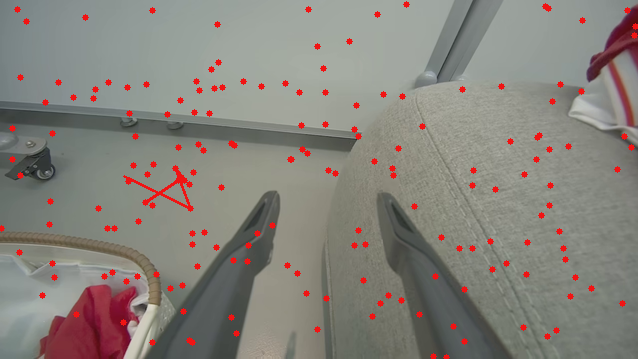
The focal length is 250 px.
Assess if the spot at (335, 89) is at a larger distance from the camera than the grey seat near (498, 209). yes
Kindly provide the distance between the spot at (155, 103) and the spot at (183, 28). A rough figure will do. 183 millimeters
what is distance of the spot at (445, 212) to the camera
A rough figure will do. 134 millimeters
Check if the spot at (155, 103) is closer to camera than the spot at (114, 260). no
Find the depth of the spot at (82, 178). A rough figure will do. 479 millimeters
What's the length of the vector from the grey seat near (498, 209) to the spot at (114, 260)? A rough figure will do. 361 millimeters
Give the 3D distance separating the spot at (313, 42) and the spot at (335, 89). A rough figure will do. 97 millimeters
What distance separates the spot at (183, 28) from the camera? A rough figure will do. 398 millimeters
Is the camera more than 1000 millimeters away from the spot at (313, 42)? no
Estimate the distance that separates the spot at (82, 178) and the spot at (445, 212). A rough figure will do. 649 millimeters
